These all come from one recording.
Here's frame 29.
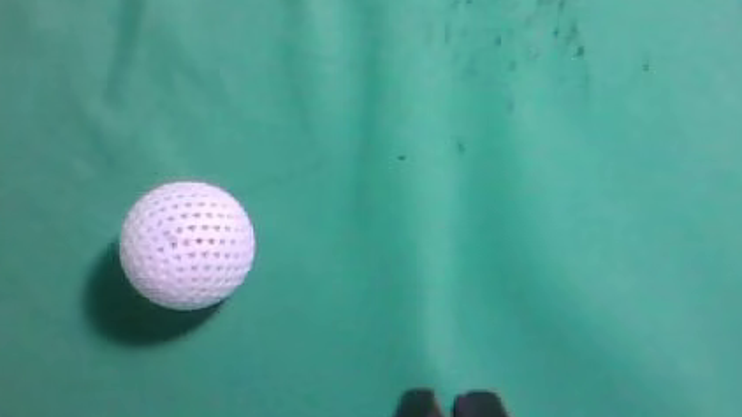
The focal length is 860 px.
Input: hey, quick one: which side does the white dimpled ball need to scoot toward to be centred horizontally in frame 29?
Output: right
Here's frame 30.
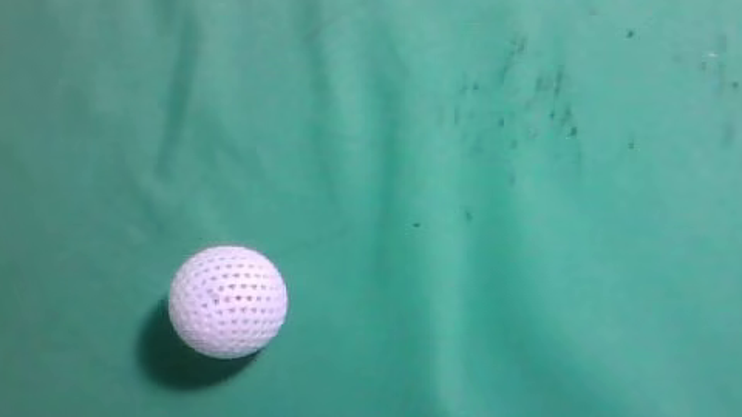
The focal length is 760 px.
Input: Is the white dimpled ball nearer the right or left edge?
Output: left
